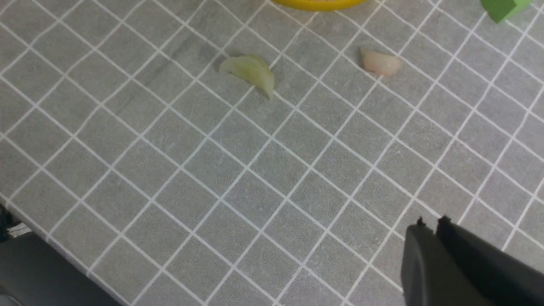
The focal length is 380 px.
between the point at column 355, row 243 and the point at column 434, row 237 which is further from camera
Of the point at column 355, row 243 and the point at column 434, row 237, the one sitting further away is the point at column 355, row 243.
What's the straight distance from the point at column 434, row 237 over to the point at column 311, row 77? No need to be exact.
The estimated distance from the point at column 311, row 77 to the point at column 434, row 237 is 319 mm.
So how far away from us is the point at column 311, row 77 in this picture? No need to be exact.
The point at column 311, row 77 lies at roughly 401 mm from the camera.
